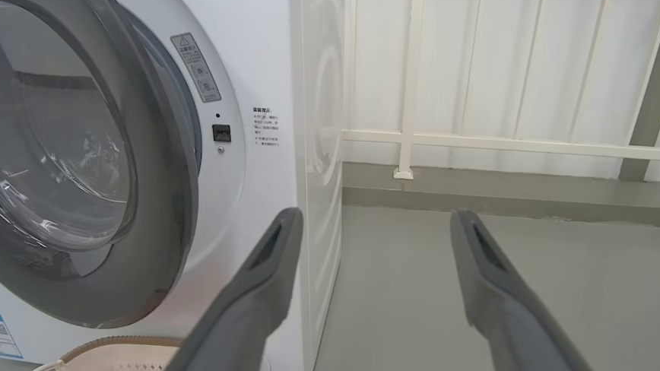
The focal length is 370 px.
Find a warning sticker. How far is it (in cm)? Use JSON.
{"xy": [184, 42], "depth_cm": 41.8}
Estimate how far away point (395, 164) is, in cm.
136.6
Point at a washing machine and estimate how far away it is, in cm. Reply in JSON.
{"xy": [112, 15], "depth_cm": 31.8}
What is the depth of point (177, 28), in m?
0.414
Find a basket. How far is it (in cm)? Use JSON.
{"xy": [93, 366], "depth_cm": 52.8}
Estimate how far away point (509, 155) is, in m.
1.377
